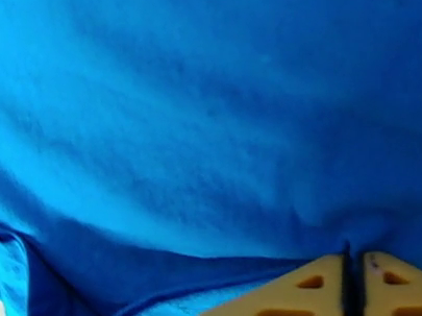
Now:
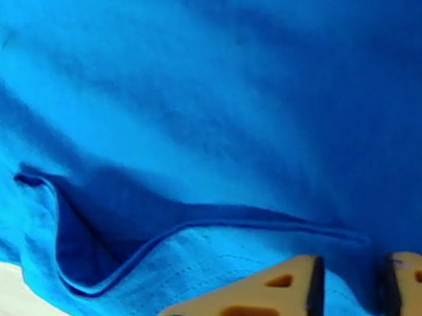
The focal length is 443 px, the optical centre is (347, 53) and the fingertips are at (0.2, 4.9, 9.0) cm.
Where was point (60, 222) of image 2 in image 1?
[31, 283]
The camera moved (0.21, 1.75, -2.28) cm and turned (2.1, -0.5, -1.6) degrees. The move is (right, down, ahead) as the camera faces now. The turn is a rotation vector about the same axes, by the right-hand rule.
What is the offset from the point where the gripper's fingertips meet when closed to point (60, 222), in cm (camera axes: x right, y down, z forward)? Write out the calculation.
In image 1: (31, 283)
Lens distortion: too large to triangulate
Depth: about 11.8 cm
Right of the camera: about -10.0 cm
Down from the camera: about 5.9 cm
From the fingertips = (right, down, depth) - fingertips = (-10.0, 5.9, 11.8) - (0.2, 4.9, 9.0) = (-10.2, 1.0, 2.8) cm
If I closed now, would that point be between the fingertips? no
